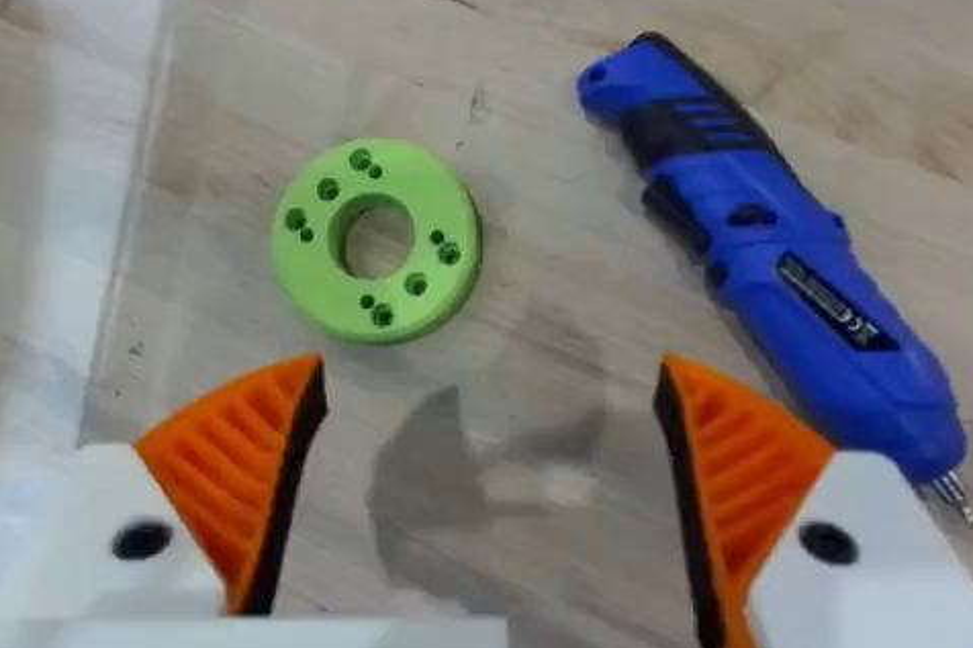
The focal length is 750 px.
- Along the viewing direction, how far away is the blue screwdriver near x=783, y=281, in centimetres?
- 27.4 centimetres
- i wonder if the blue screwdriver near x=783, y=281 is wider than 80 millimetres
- no
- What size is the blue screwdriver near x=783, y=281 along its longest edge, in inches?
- 8.9 inches
